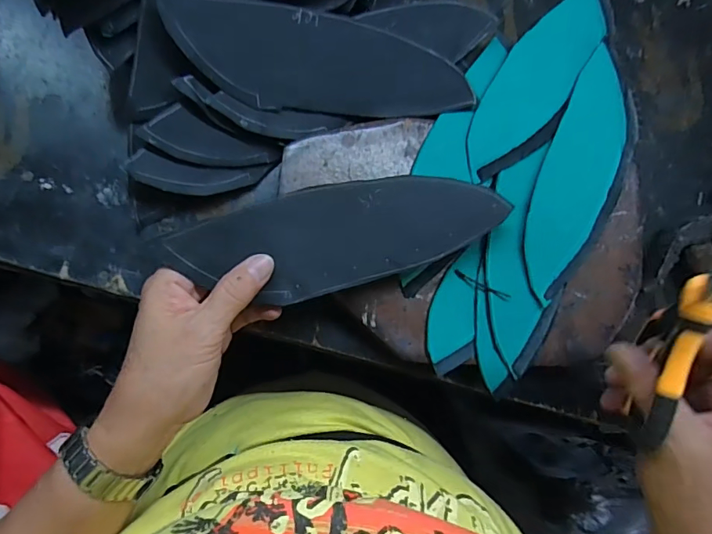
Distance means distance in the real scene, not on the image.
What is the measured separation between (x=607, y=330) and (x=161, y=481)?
338 mm

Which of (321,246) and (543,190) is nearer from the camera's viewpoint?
(321,246)

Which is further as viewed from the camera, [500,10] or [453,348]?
[500,10]

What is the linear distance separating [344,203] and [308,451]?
15.8cm

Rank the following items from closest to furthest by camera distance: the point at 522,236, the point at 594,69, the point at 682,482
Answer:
the point at 682,482
the point at 522,236
the point at 594,69

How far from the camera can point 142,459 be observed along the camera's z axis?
26.2cm

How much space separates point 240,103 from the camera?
31.7 cm

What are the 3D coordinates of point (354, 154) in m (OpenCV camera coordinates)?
(-0.002, -0.081, 0.341)

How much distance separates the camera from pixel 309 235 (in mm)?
298

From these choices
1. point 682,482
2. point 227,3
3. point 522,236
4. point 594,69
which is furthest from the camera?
point 594,69

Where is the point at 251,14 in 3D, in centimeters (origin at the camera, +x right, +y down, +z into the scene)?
(-7.0, -16.8, 30.9)

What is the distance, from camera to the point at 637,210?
38.2 cm

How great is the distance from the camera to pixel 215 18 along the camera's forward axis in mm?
298

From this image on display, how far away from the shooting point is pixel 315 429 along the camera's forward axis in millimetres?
346

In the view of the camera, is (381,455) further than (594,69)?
No

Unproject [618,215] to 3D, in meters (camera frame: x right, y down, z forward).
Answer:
(0.196, -0.039, 0.373)

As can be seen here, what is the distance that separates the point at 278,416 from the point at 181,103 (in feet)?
0.759

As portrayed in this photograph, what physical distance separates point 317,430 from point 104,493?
14.7 centimetres

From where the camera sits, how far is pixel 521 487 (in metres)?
1.040

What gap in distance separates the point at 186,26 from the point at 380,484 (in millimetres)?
306

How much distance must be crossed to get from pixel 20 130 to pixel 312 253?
0.231 meters

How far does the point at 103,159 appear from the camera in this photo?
32.6 cm

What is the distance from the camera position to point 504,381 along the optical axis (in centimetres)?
33.8
